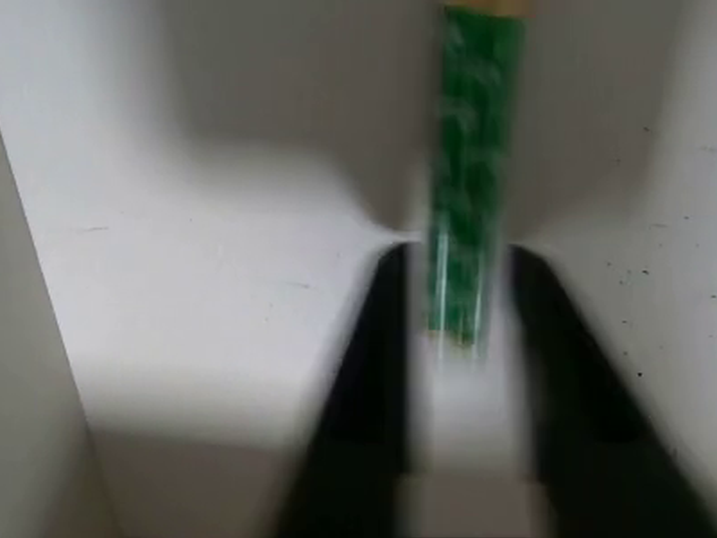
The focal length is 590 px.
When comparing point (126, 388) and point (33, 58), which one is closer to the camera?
point (33, 58)

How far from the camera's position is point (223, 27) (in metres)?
0.114

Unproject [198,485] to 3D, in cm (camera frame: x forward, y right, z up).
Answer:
(19.1, -5.0, -6.8)

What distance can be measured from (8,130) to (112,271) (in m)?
0.037

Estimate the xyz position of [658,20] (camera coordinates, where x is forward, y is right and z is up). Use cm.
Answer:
(10.3, 5.5, 4.5)

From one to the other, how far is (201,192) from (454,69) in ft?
0.202

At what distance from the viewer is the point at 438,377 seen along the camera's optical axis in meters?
0.151

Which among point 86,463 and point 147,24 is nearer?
point 147,24

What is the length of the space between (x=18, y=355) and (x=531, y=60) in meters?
0.130

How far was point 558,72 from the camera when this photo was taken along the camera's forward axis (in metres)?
0.110

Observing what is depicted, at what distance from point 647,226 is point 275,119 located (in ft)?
0.273

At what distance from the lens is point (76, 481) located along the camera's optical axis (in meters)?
0.172

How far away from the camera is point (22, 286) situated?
142mm

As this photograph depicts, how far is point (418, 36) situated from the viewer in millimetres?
109

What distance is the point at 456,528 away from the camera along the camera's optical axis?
0.594 feet

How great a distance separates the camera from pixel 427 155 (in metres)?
0.121

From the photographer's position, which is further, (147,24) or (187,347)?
(187,347)

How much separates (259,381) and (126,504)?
7.6 centimetres

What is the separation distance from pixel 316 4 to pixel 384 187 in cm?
3.8

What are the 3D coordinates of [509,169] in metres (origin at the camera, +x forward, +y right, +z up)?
(0.122, 0.032, 0.021)

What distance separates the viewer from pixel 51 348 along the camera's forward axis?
0.154 m
